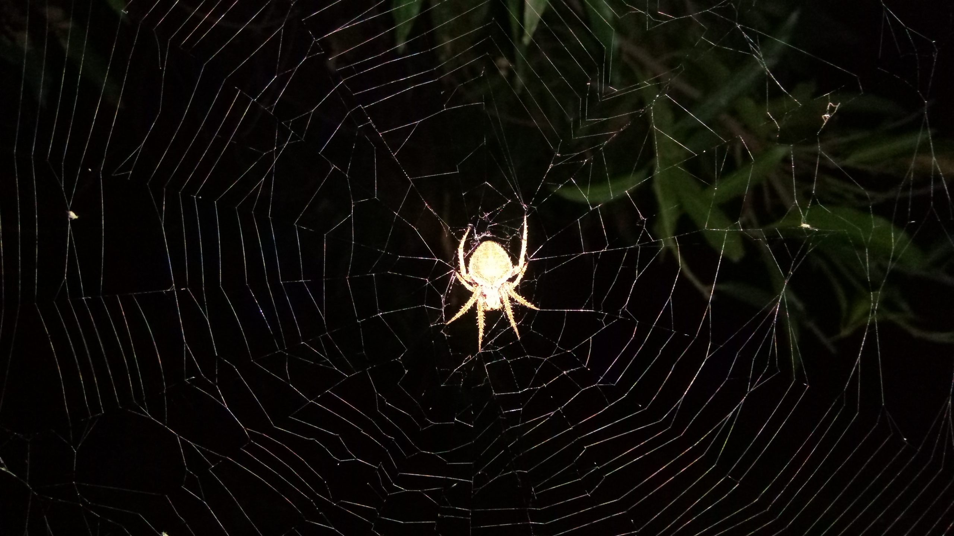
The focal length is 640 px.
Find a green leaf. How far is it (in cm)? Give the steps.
Location: (686, 192)
Edge pixels: (653, 104), (733, 260)
Span in pixels = √((733 − 653)² + (260 − 104)²) = 175 px
Physical span ≈ 6.5 cm
Distance = focal length × physical span ÷ span in pixels = 640 × 6.5 ÷ 175 = 23.8 cm
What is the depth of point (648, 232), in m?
0.24
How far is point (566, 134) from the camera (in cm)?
23.7
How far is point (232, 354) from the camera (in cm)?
24.3
